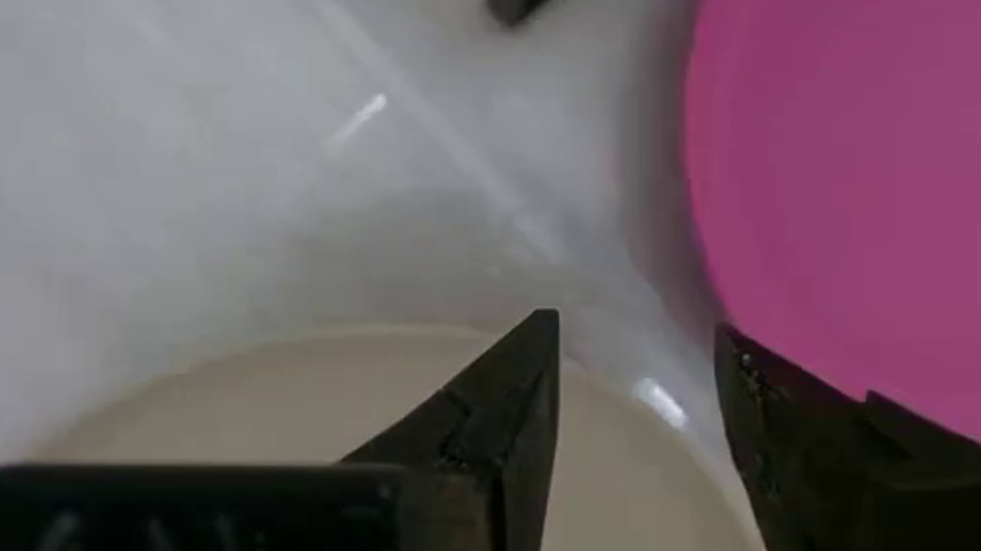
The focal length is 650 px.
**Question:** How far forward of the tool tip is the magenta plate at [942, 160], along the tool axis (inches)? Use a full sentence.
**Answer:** To be level with the magenta plate at [942, 160], the gripper must still advance 4.1 inches.

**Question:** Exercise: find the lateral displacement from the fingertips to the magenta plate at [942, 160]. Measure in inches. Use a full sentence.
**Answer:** Centering the tool tip on the magenta plate at [942, 160] calls for a sideways translation of 4.3 inches to the right.

